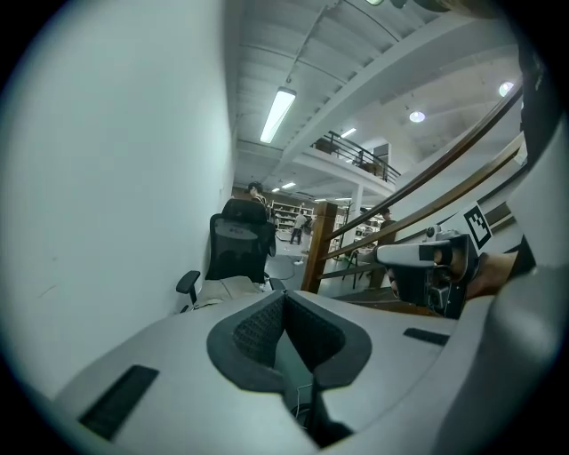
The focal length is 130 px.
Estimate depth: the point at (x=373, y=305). About 84.2 centimetres
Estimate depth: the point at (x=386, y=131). About 320.5 centimetres
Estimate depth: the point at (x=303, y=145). About 232.7 centimetres
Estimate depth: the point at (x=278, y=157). About 322.4 centimetres
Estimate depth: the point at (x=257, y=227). About 111.4 centimetres
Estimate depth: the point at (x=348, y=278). About 264.3 centimetres
